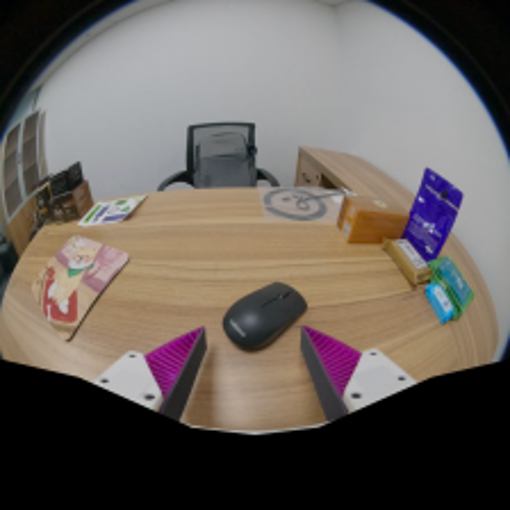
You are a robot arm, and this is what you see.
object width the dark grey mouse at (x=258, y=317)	6 centimeters.
